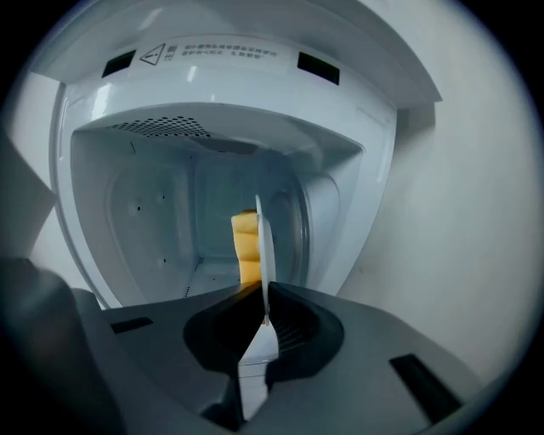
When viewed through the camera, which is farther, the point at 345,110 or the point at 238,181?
the point at 238,181

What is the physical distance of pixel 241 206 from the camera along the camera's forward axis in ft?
0.978

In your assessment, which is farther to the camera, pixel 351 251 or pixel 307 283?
pixel 307 283

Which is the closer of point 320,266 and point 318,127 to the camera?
point 318,127

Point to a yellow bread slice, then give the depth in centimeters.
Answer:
(246, 247), 10.3 centimeters

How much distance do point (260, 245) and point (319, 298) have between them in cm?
5.8

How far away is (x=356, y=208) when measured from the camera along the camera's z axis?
0.254ft

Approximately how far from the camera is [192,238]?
28.6 centimetres

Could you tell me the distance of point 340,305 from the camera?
0.203 feet

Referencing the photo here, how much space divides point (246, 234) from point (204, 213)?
23.8 cm

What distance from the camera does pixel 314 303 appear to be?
65 mm

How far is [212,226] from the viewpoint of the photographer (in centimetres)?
30.6

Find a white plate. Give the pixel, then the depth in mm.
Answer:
[265, 247], 103 mm

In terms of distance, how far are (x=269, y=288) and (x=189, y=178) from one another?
0.901 ft

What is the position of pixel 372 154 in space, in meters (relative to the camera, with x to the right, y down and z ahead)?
(0.062, -0.039, 0.063)

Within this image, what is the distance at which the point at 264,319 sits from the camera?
0.330 feet

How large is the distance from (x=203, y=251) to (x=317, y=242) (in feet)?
1.034

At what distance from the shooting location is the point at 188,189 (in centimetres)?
25.1

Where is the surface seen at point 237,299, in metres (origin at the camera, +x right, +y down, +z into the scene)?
(-0.022, 0.052, 0.071)
